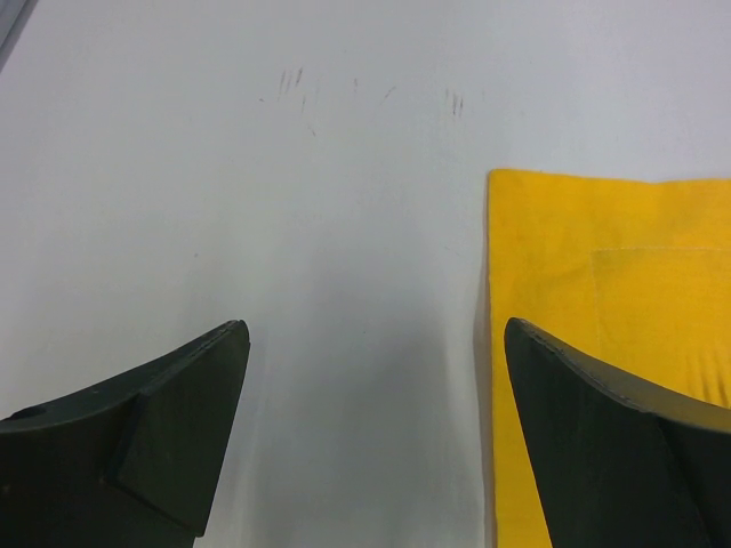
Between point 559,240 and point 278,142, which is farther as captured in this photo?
point 278,142

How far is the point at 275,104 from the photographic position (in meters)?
0.241

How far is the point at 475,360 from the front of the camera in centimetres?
18.4

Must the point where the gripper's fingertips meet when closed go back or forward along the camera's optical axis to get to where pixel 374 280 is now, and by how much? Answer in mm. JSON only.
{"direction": "forward", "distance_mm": 50}

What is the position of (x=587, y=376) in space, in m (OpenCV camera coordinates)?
(0.046, 0.021, 0.093)

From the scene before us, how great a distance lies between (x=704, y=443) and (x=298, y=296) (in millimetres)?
158

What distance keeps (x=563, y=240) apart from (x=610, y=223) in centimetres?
2.6

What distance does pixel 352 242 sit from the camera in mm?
207

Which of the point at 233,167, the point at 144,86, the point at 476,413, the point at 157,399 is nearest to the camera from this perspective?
the point at 157,399

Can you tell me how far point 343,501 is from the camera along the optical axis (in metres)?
0.163

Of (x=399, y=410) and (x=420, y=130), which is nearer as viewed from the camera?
(x=399, y=410)

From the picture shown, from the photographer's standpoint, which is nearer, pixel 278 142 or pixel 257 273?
pixel 257 273

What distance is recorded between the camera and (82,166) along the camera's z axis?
22.4 centimetres

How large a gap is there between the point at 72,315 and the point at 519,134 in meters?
0.230

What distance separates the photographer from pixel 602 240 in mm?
205

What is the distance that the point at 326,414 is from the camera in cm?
17.6

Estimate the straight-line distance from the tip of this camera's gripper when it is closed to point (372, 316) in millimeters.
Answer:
43

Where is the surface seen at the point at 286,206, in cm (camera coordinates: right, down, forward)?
(-4.1, -3.3, 21.5)

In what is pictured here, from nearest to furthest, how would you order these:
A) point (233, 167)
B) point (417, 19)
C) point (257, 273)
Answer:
1. point (257, 273)
2. point (233, 167)
3. point (417, 19)

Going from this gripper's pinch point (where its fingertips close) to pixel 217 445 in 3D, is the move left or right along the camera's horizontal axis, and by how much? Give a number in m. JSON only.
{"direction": "left", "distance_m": 0.043}

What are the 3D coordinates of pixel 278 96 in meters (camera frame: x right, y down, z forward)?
(-0.051, -0.098, 0.243)

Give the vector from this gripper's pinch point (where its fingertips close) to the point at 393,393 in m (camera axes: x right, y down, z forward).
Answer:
(0.008, 0.028, 0.030)

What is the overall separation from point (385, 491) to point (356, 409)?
32mm

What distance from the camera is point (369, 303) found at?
195 mm

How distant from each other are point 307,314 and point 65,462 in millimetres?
130

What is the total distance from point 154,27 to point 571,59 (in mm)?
247

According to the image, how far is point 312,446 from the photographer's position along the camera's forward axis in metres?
0.171
